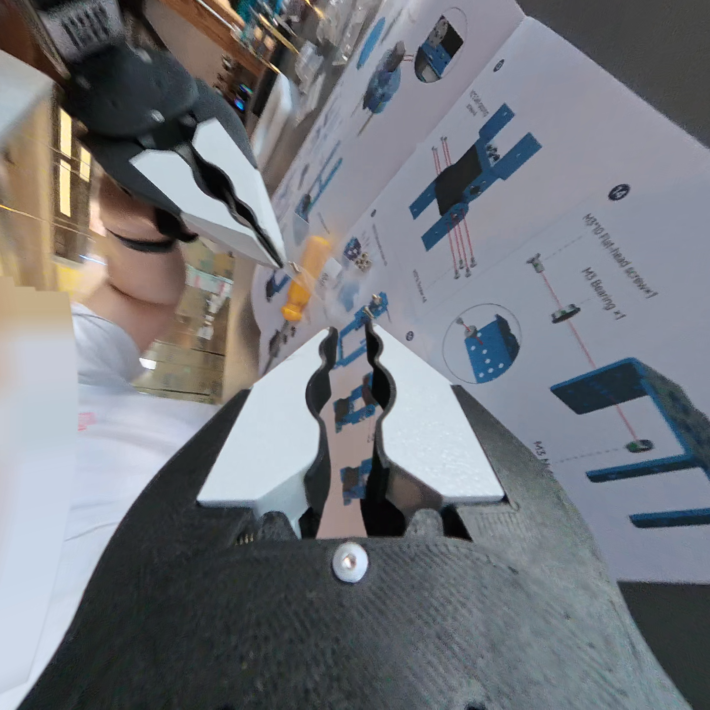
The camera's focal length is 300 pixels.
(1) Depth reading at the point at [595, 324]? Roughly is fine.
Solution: Close to 9cm.
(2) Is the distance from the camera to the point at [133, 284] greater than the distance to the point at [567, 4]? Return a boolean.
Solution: True
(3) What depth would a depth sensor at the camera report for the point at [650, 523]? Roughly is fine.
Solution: I'd say 7cm.
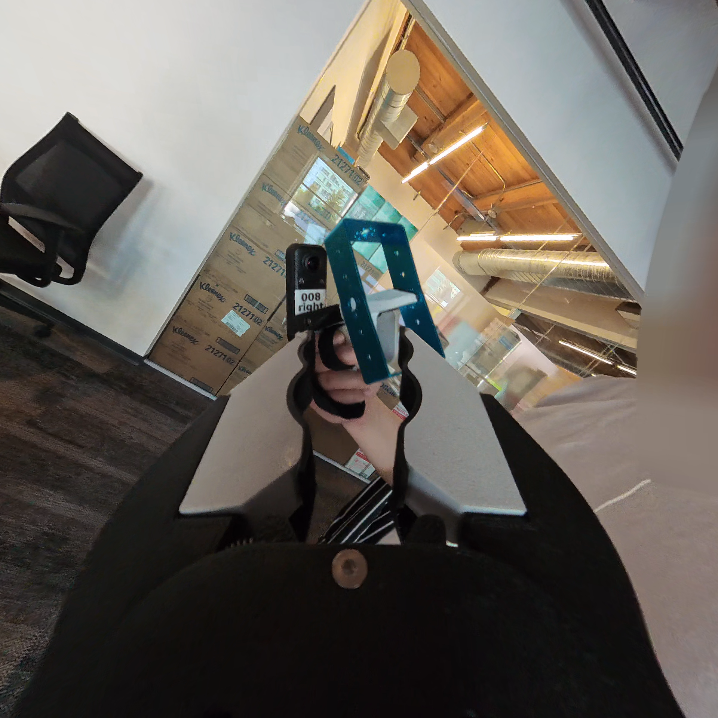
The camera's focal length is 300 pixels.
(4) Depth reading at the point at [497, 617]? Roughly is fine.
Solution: Close to 4cm.
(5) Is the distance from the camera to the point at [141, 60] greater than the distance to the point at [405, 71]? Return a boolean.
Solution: False
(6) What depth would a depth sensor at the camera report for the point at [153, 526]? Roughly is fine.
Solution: I'd say 6cm.
